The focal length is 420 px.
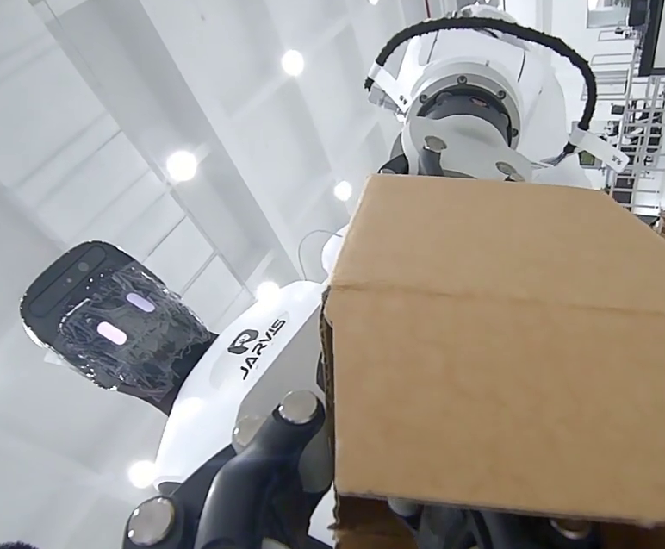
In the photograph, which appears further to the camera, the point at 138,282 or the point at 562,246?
the point at 138,282

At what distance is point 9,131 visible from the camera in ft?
9.97

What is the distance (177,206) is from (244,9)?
2.12 m

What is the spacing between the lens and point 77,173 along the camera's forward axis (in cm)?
336.2

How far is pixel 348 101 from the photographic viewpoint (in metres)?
5.42

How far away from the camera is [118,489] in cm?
380.7

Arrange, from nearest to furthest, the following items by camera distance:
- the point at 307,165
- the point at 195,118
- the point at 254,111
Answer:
1. the point at 195,118
2. the point at 254,111
3. the point at 307,165

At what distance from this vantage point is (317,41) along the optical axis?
4.94 metres

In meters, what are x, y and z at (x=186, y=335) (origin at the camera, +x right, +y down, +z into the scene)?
(-0.187, 0.080, 0.540)

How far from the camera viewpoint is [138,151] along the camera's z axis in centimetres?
375.2

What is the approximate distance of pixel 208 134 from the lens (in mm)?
4077

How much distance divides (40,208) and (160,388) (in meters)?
3.33

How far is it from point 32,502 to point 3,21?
137.47 inches

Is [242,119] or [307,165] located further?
[307,165]

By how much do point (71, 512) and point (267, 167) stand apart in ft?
11.91

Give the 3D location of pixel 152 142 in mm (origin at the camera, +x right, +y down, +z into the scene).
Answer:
(-1588, -1131, 3892)

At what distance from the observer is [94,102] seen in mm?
3436

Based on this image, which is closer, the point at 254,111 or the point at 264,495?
the point at 264,495

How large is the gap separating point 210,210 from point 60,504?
9.327 ft

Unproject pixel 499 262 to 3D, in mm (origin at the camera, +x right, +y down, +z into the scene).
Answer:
(42, -3, 104)

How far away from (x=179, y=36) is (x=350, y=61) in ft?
7.36

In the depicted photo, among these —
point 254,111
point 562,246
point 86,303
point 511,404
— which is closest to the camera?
point 511,404

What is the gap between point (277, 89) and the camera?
15.275 feet
